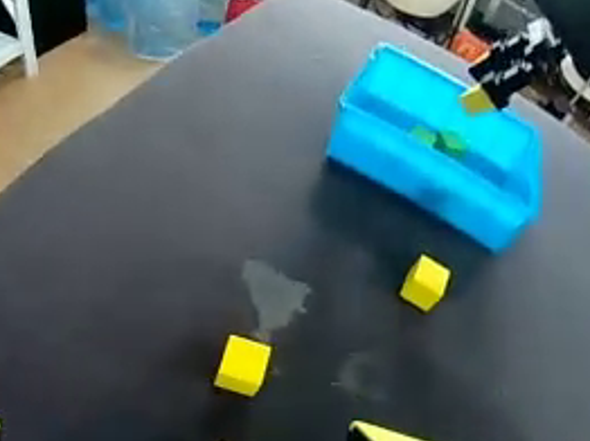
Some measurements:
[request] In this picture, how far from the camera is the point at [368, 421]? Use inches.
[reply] 13.3 in
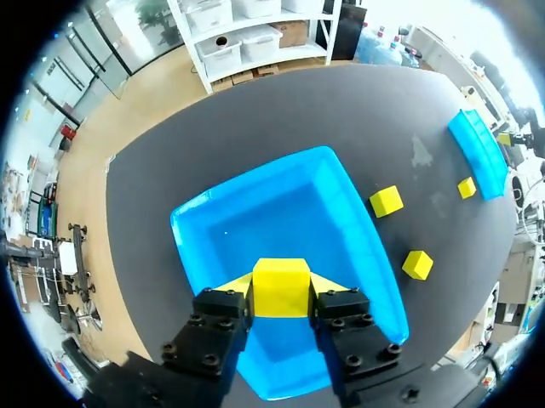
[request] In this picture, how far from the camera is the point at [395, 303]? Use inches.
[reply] 5.2 in
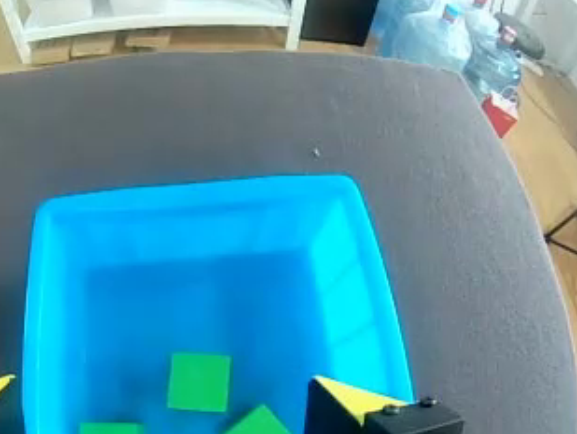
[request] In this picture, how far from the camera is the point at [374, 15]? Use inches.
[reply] 59.1 in
